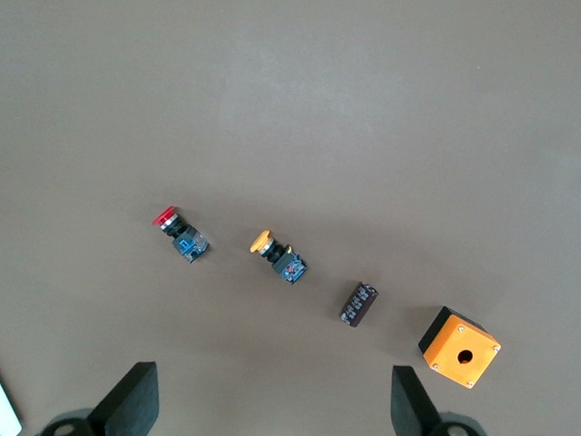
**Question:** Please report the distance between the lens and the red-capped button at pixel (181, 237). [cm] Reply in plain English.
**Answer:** About 55.5 centimeters from the camera.

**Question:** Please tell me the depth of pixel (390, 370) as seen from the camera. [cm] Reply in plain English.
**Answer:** Maybe 61.4 centimeters.

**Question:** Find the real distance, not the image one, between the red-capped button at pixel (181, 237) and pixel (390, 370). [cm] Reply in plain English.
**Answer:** Around 37.9 centimeters, point to point.

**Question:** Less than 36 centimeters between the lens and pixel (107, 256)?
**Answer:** no

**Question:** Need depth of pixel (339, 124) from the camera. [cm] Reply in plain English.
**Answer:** Maybe 55.4 centimeters.

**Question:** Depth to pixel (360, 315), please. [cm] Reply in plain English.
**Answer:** I'd estimate 57.3 centimeters.

